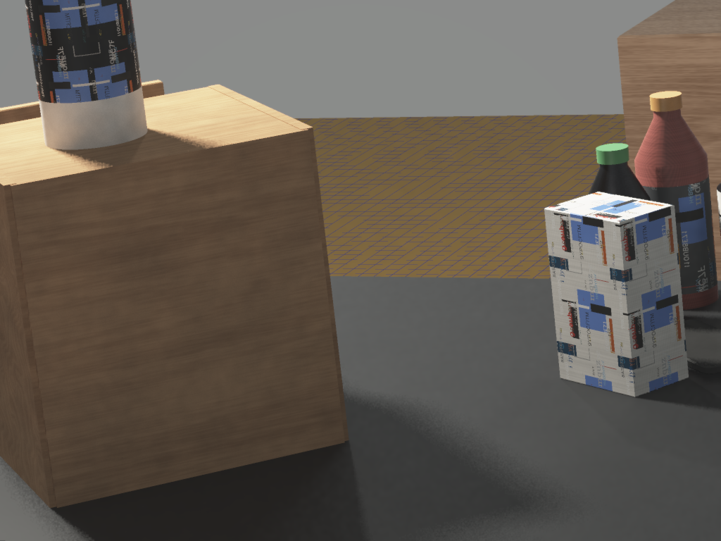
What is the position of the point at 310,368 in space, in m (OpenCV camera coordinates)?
(-0.042, 0.083, 2.464)

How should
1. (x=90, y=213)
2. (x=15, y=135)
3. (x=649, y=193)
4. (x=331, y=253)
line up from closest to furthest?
(x=90, y=213) < (x=15, y=135) < (x=649, y=193) < (x=331, y=253)

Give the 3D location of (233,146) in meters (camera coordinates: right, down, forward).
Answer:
(-0.105, -0.102, 2.398)

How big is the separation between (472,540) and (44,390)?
1.289ft

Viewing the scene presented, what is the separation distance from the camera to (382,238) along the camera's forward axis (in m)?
6.565

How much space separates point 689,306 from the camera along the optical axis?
2.764 metres

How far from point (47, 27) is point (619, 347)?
563mm

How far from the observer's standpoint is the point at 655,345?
2528 millimetres

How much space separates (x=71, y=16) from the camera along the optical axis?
7.911ft

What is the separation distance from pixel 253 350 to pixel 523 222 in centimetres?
415.6

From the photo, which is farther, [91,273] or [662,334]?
[662,334]

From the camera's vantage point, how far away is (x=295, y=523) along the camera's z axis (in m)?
2.308

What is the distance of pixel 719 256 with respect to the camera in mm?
5180

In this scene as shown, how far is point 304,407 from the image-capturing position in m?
2.469

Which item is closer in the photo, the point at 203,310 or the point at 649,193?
the point at 203,310

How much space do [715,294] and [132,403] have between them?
25.59 inches

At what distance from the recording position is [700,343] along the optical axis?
2.627m
